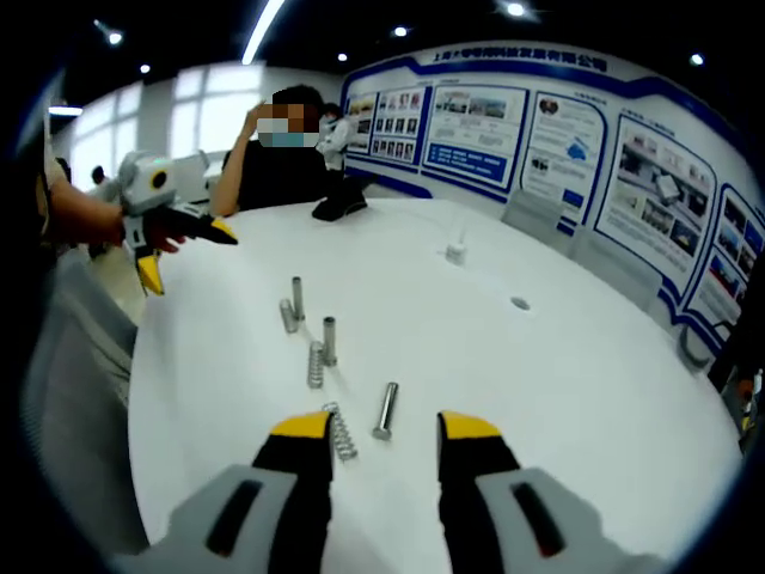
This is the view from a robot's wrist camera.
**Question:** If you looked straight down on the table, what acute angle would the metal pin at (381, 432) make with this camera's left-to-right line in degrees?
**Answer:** 81°

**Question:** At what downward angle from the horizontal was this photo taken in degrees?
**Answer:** 31°

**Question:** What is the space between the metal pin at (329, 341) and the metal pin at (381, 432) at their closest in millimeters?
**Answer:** 60 millimeters

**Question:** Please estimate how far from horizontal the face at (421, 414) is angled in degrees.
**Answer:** 0°

